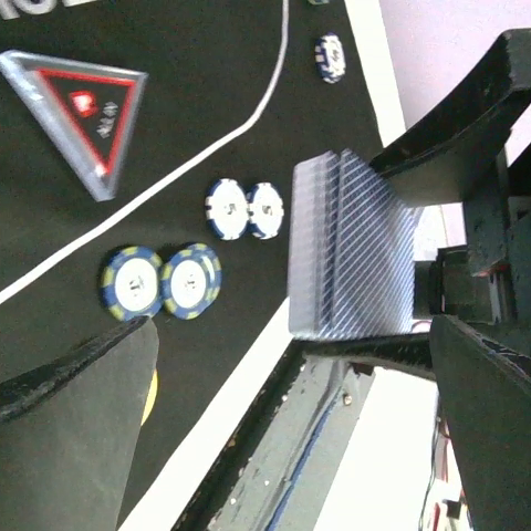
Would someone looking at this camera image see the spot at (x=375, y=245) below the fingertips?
No.
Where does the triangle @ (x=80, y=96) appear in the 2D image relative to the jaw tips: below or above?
Above.
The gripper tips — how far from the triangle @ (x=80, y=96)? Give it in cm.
~15.0 cm.
